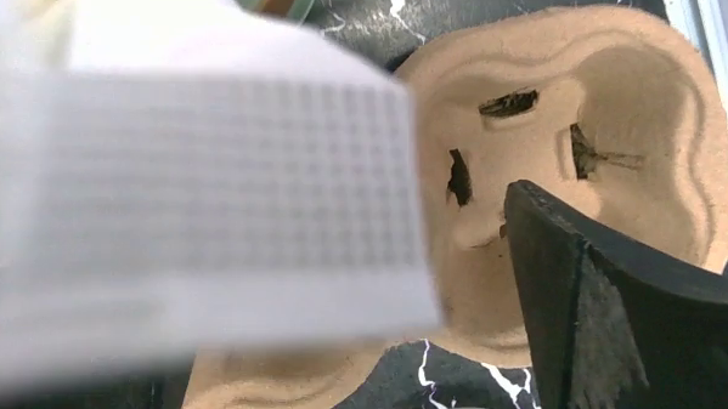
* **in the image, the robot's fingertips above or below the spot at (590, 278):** above
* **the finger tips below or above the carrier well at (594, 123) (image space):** below
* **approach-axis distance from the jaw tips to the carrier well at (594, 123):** 3.7 centimeters
